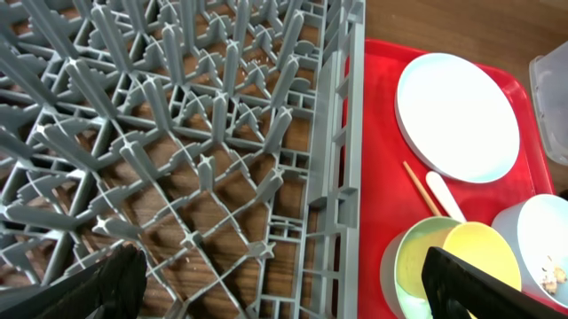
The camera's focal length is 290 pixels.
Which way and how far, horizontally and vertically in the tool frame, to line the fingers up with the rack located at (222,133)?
Move 5.9 centimetres to the left and 2.5 centimetres down.

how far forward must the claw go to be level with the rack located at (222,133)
18.6 centimetres in the pointing direction.

